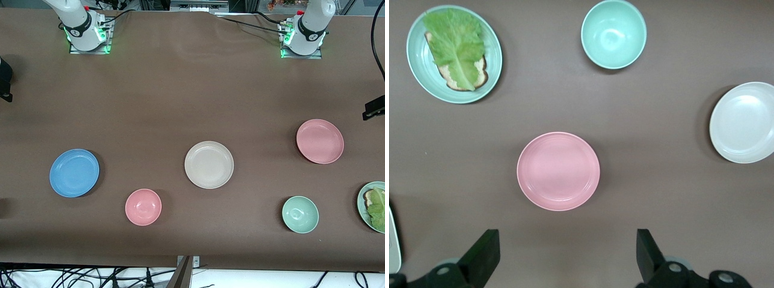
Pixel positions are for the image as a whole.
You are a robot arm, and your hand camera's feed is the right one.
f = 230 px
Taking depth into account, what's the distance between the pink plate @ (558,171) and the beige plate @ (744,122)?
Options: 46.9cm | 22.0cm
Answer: 46.9cm
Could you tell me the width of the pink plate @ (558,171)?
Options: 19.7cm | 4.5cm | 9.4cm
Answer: 19.7cm
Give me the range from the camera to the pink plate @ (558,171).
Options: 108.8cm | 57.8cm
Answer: 57.8cm
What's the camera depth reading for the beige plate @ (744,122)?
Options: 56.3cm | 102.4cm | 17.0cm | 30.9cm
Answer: 56.3cm
